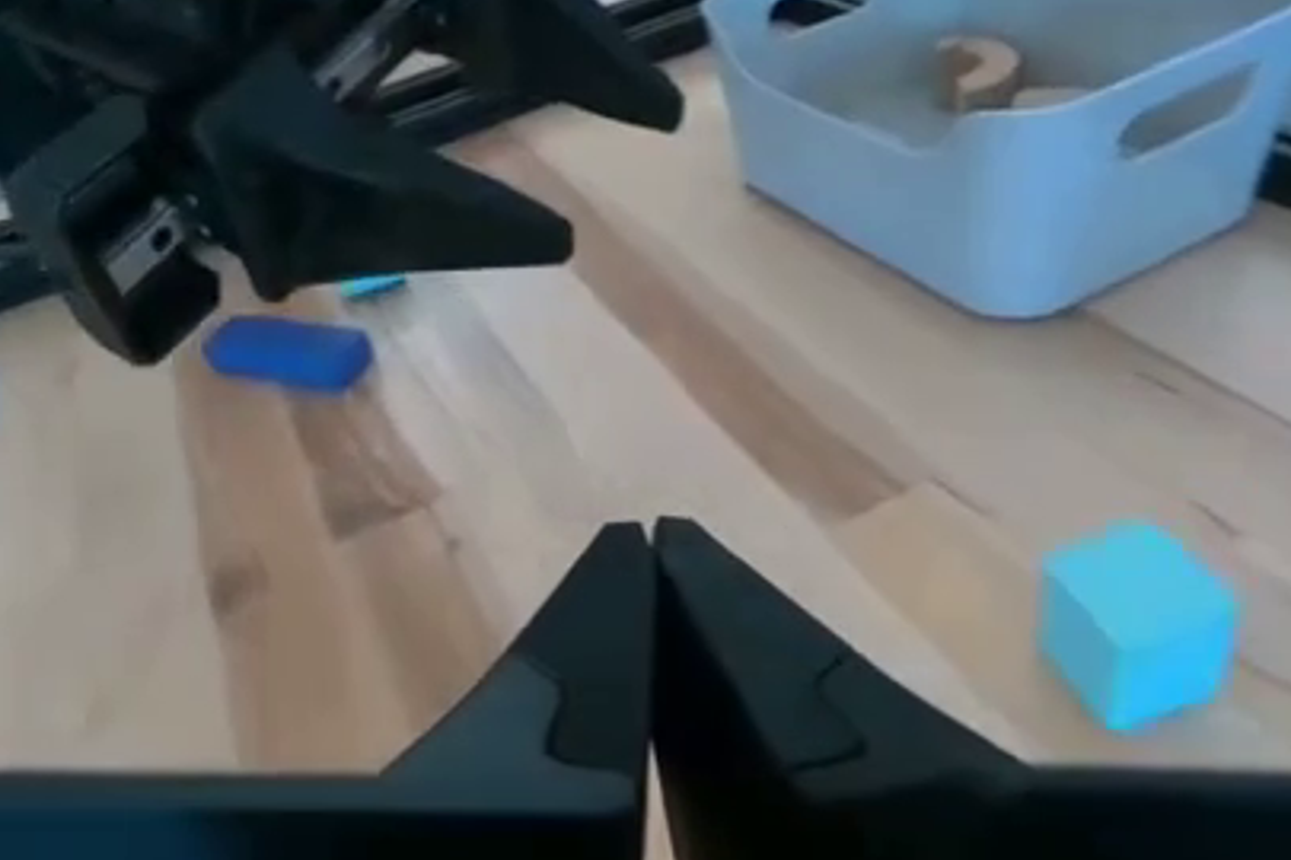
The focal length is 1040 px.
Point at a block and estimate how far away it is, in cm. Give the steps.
Location: (1139, 606)
Edges: (1095, 537), (1180, 707)
Size in the image = √((1180 − 1095)² + (707 − 537)²) = 190 px
Real size ≈ 4.1 cm
Depth = focal length × real size / size in the image = 1040 × 4.1 / 190 = 22.4 cm
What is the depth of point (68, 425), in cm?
43.4
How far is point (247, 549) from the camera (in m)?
0.346
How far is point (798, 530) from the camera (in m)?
0.302
